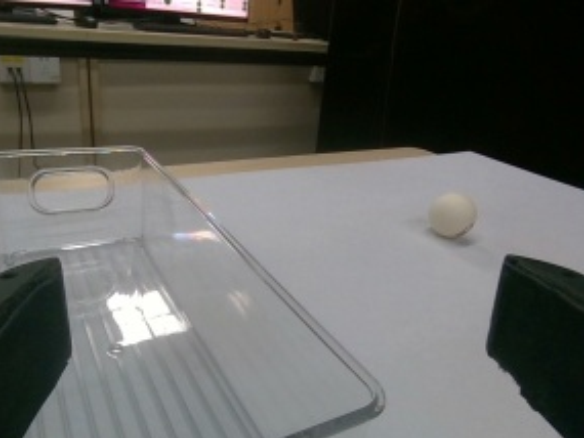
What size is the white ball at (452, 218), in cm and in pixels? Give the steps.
Physical size ≈ 3.9 cm
Edges: (452, 193), (452, 238)
Apparent size = 238 − 193 = 45 px
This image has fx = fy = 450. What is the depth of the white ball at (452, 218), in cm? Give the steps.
Distance = focal length × physical size / apparent size = 450 × 3.9 / 45 = 39.0 cm
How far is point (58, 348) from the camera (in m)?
0.081
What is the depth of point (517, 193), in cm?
52.2
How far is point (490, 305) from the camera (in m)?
0.310
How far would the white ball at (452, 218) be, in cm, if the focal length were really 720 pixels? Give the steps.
Distance = focal length × physical size / apparent size = 720 × 3.9 / 45 = 62.4 cm
